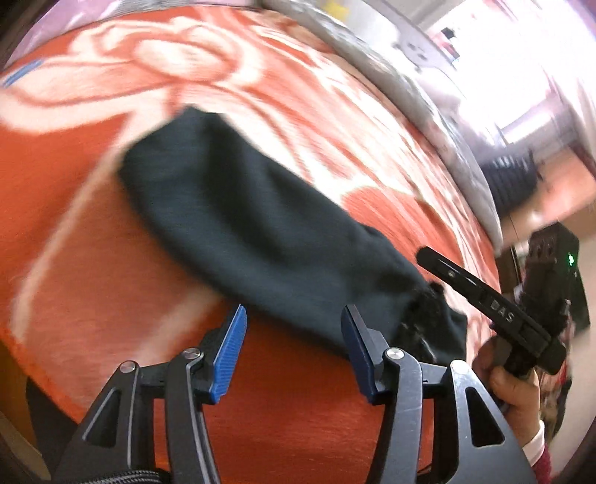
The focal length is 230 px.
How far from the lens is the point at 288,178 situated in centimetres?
21.8

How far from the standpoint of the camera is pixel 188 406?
5.0 centimetres

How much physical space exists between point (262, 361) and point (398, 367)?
127mm

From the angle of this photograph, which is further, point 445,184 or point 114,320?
point 445,184

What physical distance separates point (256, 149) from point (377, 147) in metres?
0.354

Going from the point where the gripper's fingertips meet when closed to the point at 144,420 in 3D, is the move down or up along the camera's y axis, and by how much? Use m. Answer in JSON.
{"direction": "down", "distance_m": 0.022}

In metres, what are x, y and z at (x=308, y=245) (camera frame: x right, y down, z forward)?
(0.014, -0.004, 0.206)

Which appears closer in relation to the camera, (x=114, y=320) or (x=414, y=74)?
(x=114, y=320)

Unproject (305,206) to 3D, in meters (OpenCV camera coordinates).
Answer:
(0.012, -0.042, 0.219)

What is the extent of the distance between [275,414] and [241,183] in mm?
194

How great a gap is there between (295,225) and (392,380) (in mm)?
158

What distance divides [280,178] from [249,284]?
0.352 feet

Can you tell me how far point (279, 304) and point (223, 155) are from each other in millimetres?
132

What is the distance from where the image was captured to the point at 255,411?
146 millimetres

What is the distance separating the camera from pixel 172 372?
6.2cm

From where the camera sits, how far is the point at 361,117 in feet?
1.572

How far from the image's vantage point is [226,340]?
8.5 cm

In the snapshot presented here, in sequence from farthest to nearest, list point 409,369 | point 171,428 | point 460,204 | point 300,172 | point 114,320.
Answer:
point 460,204
point 300,172
point 114,320
point 409,369
point 171,428

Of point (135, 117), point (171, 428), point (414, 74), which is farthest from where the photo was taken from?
point (414, 74)

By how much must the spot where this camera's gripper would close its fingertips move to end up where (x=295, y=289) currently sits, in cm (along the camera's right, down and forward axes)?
(0.3, -0.2, 5.4)

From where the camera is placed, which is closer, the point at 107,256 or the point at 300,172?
the point at 107,256

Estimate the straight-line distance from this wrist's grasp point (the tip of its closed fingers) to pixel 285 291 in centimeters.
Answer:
4.9

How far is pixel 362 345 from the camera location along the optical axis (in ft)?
0.271

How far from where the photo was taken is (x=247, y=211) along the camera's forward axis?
0.180 meters

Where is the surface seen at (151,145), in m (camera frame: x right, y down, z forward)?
(-0.112, -0.084, 0.144)

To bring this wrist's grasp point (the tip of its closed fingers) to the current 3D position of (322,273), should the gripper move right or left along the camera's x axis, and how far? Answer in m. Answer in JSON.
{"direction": "right", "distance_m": 0.027}

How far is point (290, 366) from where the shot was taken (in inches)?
6.98
